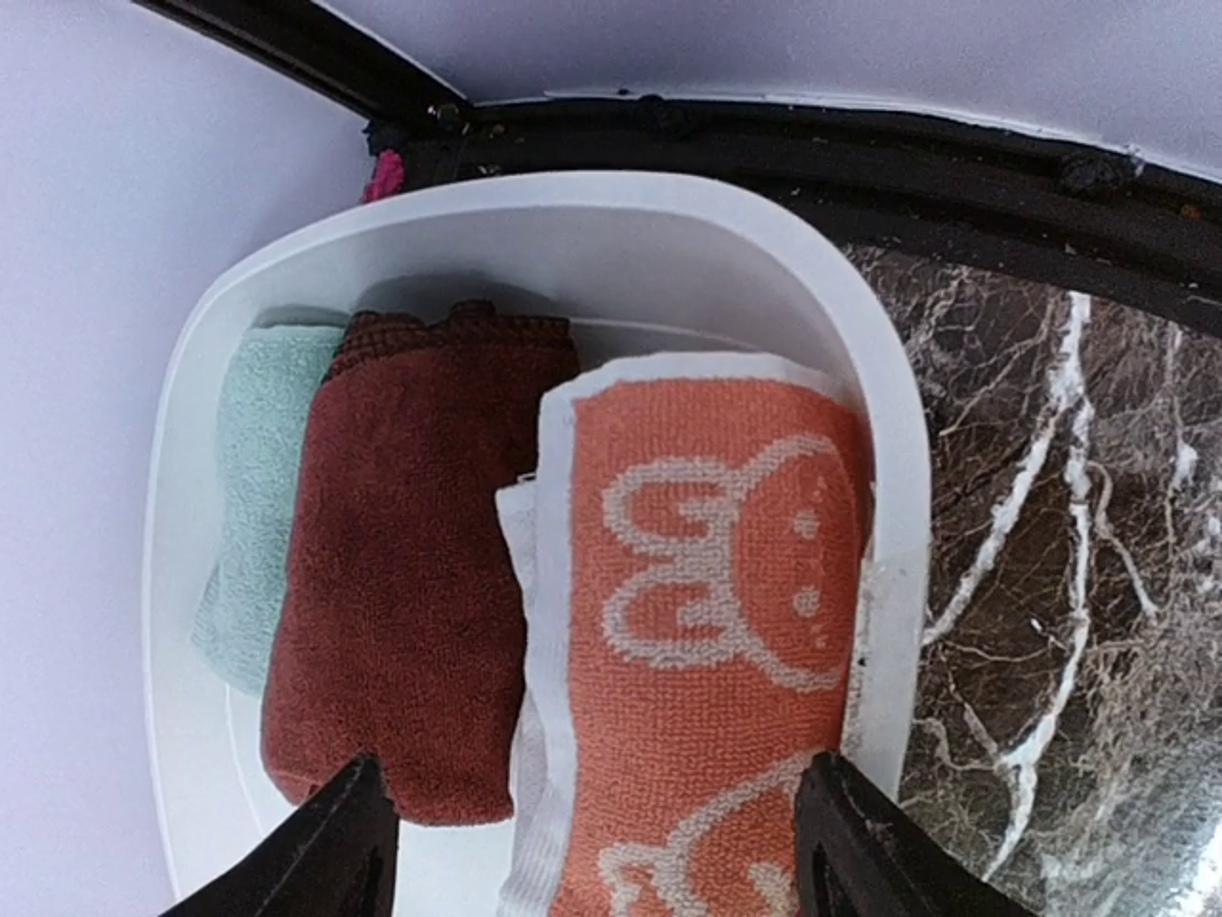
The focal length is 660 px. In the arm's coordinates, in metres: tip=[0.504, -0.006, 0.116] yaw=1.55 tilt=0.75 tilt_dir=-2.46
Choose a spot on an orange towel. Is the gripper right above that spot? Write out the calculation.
Orange towel: pixel (715, 495)
Going straight down, the gripper lands at: (651, 756)
Offset right in the picture ≈ 0.009 m
Offset up in the picture ≈ 0.047 m
Picture right, in the arm's axes = (cos(yaw), sin(yaw)) = (cos(1.55), sin(1.55)) = (0.021, 1.000)
Picture up, in the arm's axes = (-sin(yaw), cos(yaw)) = (-1.000, 0.021)
Move = offset right × picture right + offset up × picture up = 0.009 × (0.021, 1.000) + 0.047 × (-1.000, 0.021) = (-0.047, 0.010) m
Goal = tip + move = (0.504, -0.006) + (-0.047, 0.010) = (0.457, 0.004) m
Length of the move = √((-0.047)² + 0.010²) = 0.048 m
Lined up (within 0.02 m)? 0.048 ≥ 0.02, so no
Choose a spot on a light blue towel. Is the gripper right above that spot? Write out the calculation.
Light blue towel: pixel (277, 367)
Going straight down, the gripper lands at: (651, 756)
Offset right in the picture ≈ -0.152 m
Offset up in the picture ≈ 0.097 m
Picture right, in the arm's axes = (cos(yaw), sin(yaw)) = (cos(1.55), sin(1.55)) = (0.021, 1.000)
Picture up, in the arm's axes = (-sin(yaw), cos(yaw)) = (-1.000, 0.021)
Move = offset right × picture right + offset up × picture up = -0.152 × (0.021, 1.000) + 0.097 × (-1.000, 0.021) = (-0.100, -0.150) m
Goal = tip + move = (0.504, -0.006) + (-0.100, -0.150) = (0.404, -0.156) m
Length of the move = √((-0.100)² + (-0.150)²) = 0.180 m
Lined up (within 0.02 m)? 0.180 ≥ 0.02, so no
